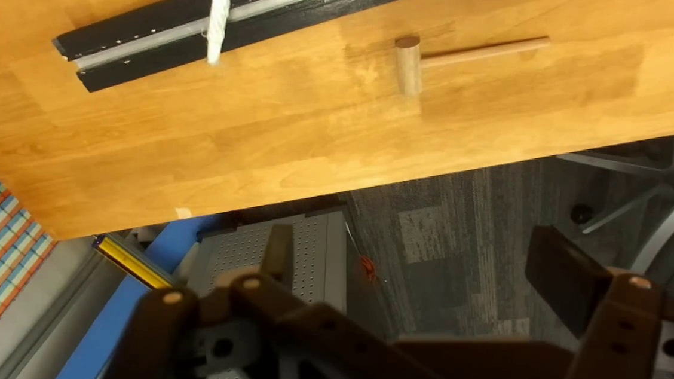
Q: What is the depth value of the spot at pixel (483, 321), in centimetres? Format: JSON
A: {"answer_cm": 217.7}
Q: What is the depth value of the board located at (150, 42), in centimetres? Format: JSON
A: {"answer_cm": 48.1}
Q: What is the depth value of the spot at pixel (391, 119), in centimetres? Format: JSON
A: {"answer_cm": 59.8}
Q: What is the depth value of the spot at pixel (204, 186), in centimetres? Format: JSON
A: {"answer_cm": 67.8}
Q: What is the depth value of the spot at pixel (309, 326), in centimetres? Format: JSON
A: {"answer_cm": 9.0}
